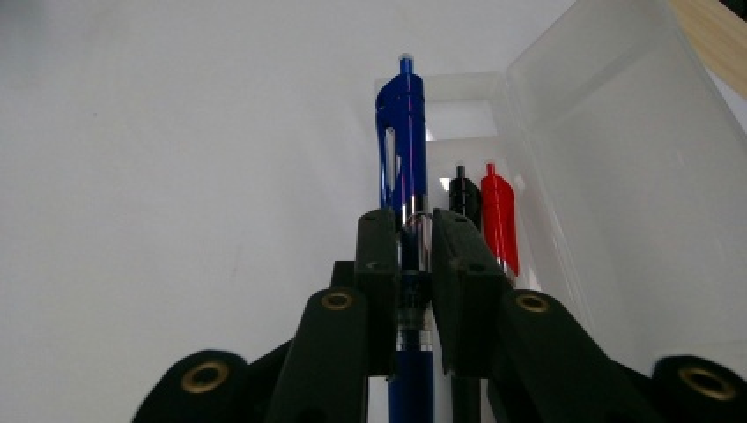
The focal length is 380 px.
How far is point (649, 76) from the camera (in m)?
0.144
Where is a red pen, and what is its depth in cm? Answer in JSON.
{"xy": [499, 215], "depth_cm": 18.6}
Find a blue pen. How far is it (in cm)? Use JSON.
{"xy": [406, 124], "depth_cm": 11.9}
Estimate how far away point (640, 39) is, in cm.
14.1
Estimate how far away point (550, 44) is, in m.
0.181
